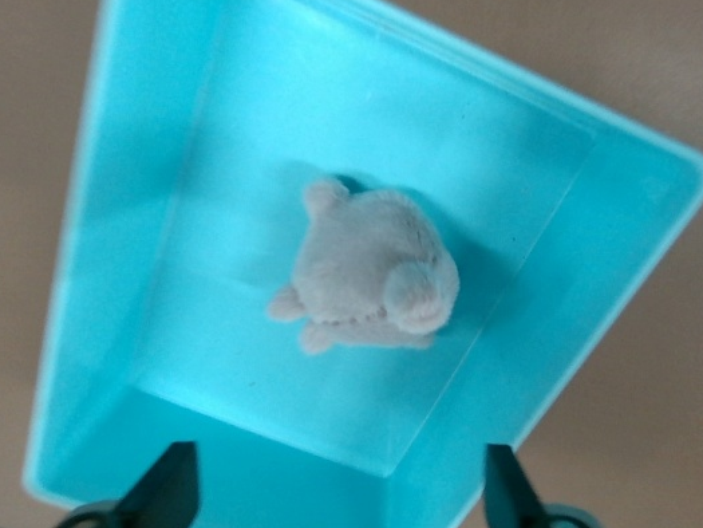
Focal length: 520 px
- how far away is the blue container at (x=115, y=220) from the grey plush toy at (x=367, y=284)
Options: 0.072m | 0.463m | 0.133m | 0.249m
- 0.133m
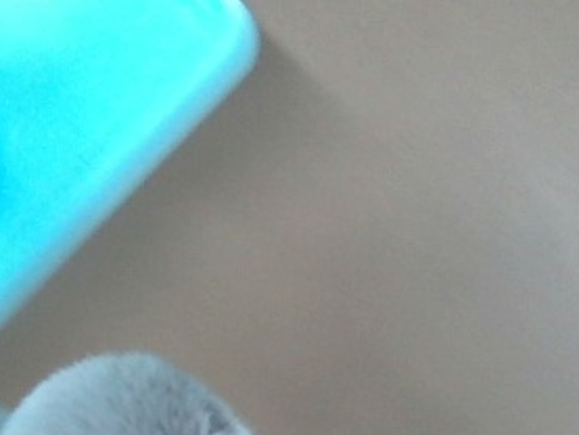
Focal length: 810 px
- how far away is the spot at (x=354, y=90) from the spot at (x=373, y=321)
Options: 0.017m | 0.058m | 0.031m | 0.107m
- 0.107m
